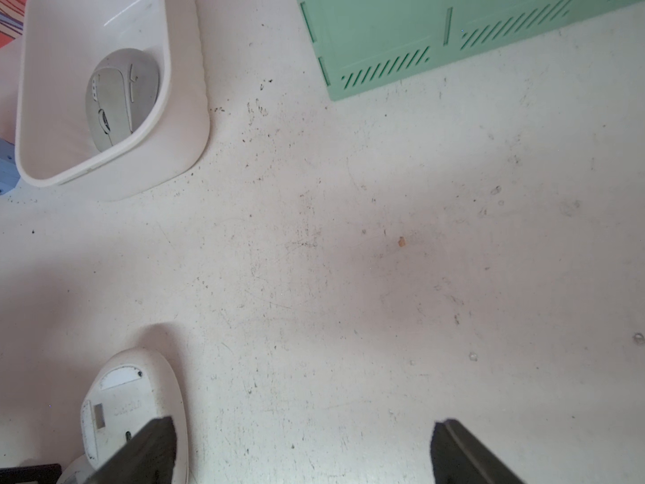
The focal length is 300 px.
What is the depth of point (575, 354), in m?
0.168
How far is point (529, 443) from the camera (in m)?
0.166
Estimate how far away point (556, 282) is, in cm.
17.7
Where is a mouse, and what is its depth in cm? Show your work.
Pixel: (123, 88)
Endpoints: (92, 138), (146, 52)
Size in the image = √((146 − 92)² + (138 − 52)²) = 102 px
Actual size ≈ 9.2 cm
Depth = focal length × actual size ÷ size in the image = 300 × 9.2 ÷ 102 = 27.1 cm
